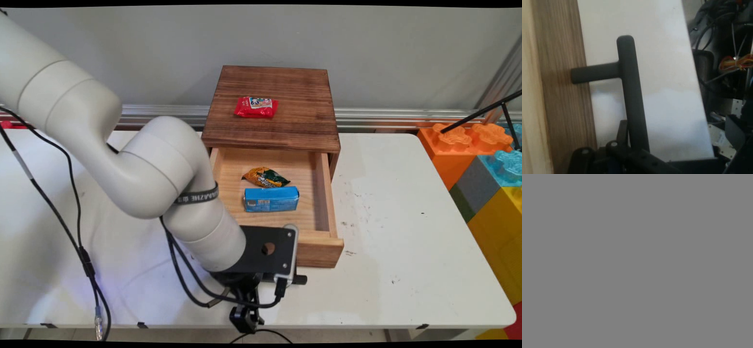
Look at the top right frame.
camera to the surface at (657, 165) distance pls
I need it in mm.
Approximately 100 millimetres.
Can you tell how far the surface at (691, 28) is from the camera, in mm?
Approximately 695 millimetres.
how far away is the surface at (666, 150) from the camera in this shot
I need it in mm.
Approximately 244 millimetres.
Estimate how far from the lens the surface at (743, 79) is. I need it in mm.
Approximately 546 millimetres.
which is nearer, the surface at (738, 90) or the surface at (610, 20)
The surface at (610, 20).
